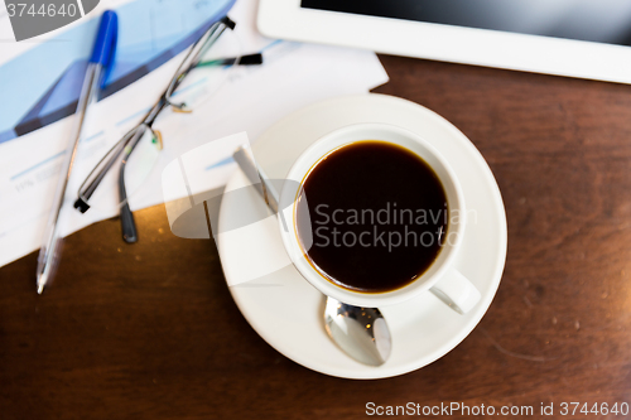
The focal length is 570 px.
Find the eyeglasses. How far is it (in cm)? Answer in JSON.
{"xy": [148, 138], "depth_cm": 30.6}
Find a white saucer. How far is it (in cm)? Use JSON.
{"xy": [408, 319], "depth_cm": 27.8}
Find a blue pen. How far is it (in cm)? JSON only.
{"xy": [85, 99], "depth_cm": 31.0}
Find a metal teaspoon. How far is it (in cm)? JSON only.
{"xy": [337, 314], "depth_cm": 27.9}
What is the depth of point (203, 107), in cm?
30.9
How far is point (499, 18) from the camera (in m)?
0.294
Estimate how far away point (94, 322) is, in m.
0.301
